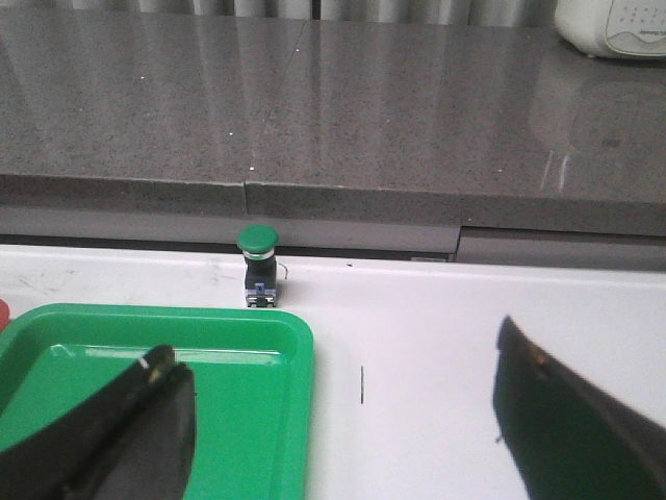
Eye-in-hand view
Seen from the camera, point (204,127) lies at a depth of 616 mm.
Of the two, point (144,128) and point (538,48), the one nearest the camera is point (144,128).
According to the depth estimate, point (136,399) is 90 mm from the camera.
